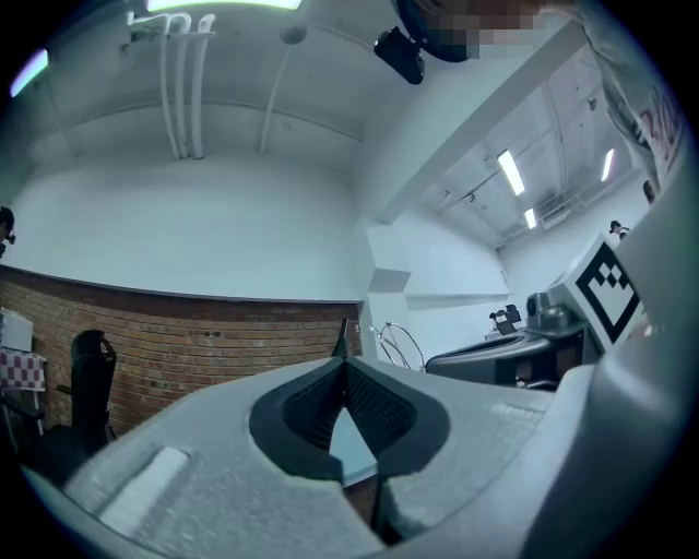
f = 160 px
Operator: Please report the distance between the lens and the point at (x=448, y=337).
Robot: 1.9 metres
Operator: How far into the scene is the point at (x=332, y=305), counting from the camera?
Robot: 1.4 metres
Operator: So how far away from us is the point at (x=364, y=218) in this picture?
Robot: 1.4 metres
